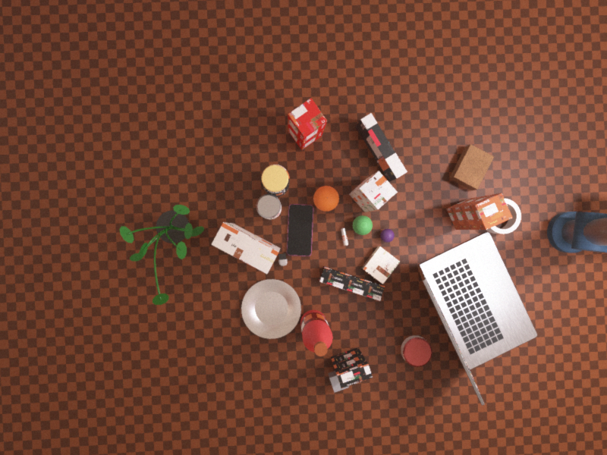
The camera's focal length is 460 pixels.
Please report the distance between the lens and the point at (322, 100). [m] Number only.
1.35
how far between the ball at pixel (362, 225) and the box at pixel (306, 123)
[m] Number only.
0.33
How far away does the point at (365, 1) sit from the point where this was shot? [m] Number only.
1.36
